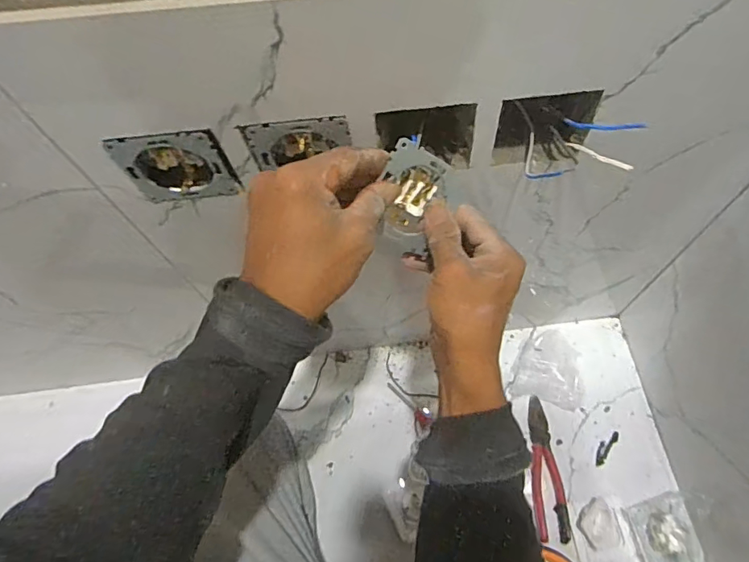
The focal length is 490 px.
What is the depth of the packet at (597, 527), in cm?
66.9
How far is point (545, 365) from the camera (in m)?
0.738
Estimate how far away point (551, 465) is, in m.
0.703
